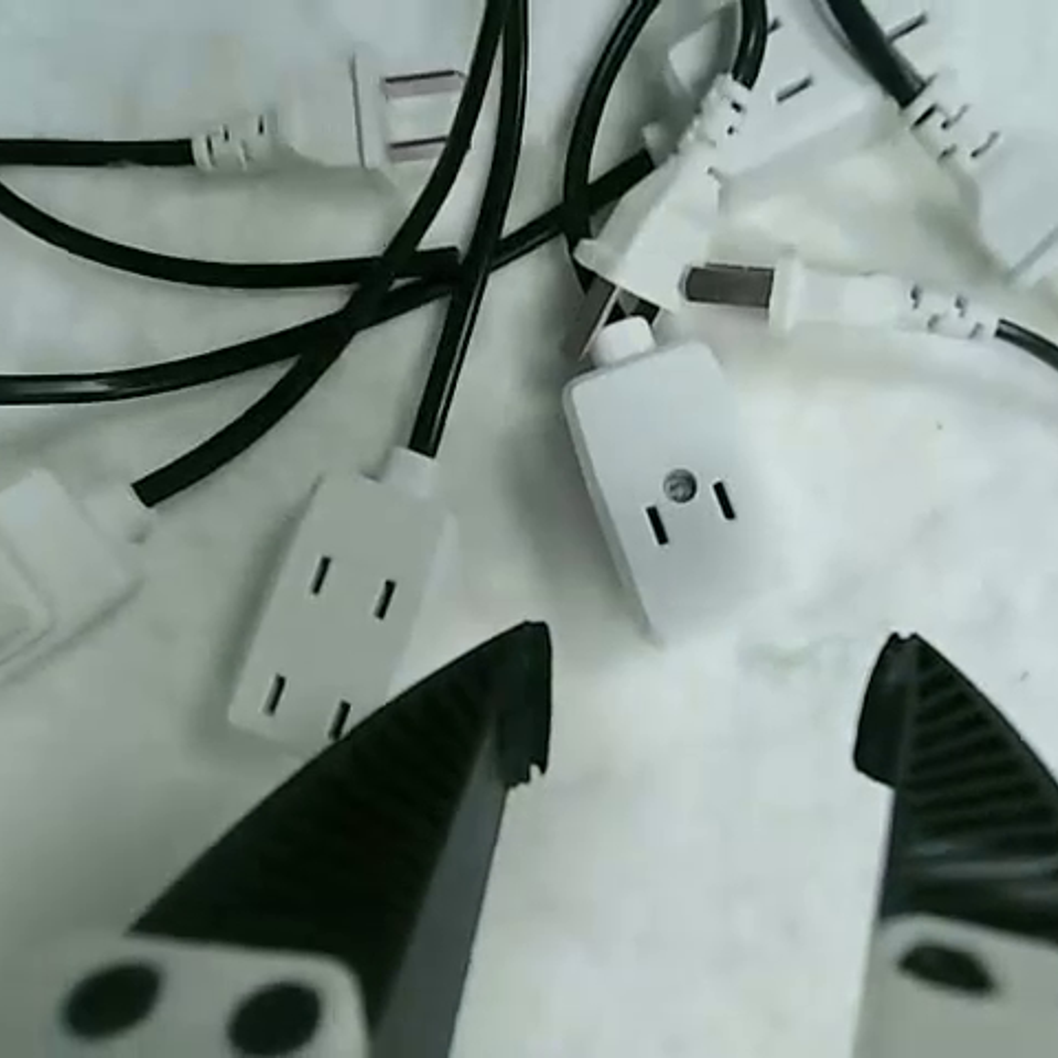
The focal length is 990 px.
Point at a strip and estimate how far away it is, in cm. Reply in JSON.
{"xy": [336, 605], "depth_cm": 17.0}
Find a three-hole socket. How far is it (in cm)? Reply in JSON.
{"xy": [673, 486], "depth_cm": 16.9}
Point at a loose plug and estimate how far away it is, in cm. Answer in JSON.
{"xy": [366, 122], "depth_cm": 19.4}
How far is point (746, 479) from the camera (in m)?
0.17
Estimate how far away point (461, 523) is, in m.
0.19
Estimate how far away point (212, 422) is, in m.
0.19
